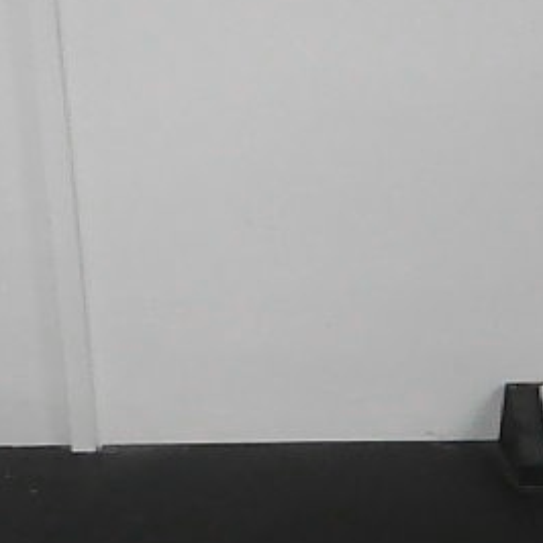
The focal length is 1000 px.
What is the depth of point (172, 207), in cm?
94.9
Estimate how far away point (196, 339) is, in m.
1.01
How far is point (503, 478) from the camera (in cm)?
99.1
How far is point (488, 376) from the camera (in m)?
1.02
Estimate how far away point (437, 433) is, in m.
1.05
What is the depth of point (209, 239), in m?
0.96
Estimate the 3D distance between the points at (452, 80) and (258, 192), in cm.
20.2
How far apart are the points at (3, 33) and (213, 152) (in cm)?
20.9
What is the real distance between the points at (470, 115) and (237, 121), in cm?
21.2
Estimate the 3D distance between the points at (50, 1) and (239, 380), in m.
0.40
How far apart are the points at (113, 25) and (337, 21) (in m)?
0.20
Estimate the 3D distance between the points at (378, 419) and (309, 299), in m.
0.15
